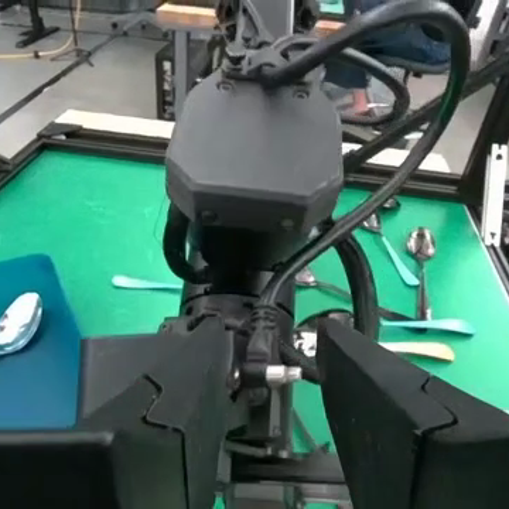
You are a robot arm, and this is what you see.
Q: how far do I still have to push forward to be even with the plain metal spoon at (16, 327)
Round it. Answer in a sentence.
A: The forward distance from the fingertips along the gripper's axis to the plain metal spoon at (16, 327) is 29 cm.
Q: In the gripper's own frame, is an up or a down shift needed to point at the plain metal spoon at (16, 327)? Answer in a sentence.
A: In the gripper's frame, the vertical direction toward the plain metal spoon at (16, 327) is down.
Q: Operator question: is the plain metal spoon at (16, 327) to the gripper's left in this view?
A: Yes
